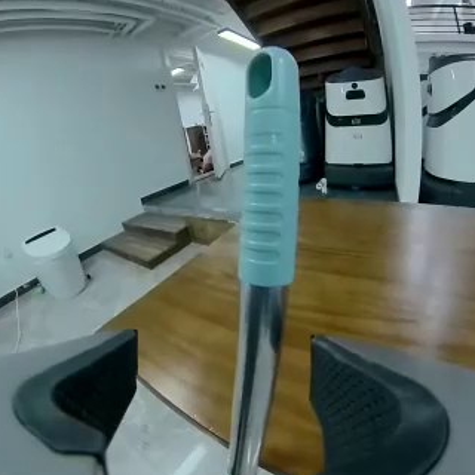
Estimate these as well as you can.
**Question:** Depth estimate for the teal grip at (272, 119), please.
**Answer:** Depth: 75 millimetres.

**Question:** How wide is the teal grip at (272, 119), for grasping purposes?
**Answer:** 20 millimetres or so.

